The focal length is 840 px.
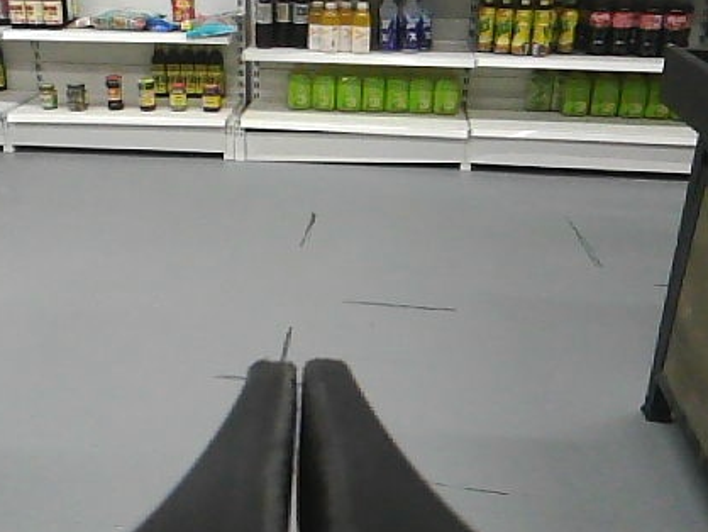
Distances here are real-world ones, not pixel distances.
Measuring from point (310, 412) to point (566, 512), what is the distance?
1.515m

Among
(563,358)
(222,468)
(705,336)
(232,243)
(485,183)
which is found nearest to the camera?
(222,468)

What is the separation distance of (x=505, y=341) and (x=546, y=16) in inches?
61.36

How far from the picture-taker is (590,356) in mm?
1999

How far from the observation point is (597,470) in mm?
1623

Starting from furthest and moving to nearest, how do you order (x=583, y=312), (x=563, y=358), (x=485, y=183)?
(x=485, y=183) → (x=583, y=312) → (x=563, y=358)

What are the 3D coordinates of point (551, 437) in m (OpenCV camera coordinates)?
(0.383, 0.335, 1.708)

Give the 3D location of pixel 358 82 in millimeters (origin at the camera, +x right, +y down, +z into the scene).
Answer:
(15, -726, 3279)

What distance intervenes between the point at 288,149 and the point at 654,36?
141.8 centimetres

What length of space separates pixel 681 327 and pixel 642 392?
11.59 inches

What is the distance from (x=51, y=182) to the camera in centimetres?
293.2

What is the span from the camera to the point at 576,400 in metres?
1.829

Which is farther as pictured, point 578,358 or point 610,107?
point 610,107

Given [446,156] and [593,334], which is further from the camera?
[446,156]

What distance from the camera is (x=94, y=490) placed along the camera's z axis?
149.6 cm

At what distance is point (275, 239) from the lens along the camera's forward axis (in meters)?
2.537

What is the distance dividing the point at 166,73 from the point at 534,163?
4.931 ft

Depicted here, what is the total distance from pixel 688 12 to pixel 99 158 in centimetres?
227.4

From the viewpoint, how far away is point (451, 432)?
1.702 meters

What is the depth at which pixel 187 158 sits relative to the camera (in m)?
3.237

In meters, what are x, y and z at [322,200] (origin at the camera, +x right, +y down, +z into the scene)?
(-0.110, -0.224, 2.868)

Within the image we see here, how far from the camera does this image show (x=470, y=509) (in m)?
1.508

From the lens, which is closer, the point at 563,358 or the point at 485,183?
the point at 563,358
